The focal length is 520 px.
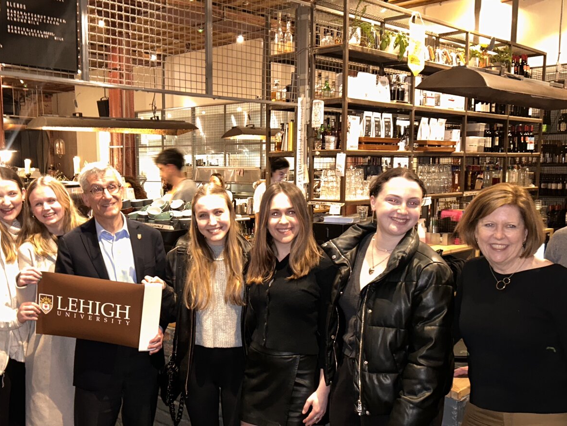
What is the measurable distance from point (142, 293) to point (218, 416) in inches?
26.6

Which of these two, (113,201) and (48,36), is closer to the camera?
(113,201)

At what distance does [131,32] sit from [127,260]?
5.72 feet

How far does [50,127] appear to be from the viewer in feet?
20.6

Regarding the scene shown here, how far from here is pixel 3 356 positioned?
2365 mm

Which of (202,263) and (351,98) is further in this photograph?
(351,98)

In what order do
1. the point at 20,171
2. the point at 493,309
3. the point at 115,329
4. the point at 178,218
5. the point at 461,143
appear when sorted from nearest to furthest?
1. the point at 493,309
2. the point at 115,329
3. the point at 178,218
4. the point at 461,143
5. the point at 20,171

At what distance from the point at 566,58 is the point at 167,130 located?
256 inches

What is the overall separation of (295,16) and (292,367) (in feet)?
12.5

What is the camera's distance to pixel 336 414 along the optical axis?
2163 millimetres

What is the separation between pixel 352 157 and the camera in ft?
18.6

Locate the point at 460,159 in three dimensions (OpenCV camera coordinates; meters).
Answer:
(2.29, -0.70, 7.05)

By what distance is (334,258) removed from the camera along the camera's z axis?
2242mm

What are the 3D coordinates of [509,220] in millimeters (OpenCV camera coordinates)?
(806, 25, 1965)

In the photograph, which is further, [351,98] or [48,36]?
[351,98]

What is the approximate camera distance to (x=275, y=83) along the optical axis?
5009 mm

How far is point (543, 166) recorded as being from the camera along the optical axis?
9.37m

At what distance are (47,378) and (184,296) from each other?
82 cm

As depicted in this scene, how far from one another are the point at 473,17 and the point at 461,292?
8.31 m

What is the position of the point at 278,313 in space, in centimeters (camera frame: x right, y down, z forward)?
(-3, 43, 223)

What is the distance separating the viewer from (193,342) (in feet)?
7.77

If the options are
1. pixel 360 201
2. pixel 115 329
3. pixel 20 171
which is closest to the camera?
pixel 115 329

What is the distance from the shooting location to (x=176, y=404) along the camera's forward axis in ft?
10.1
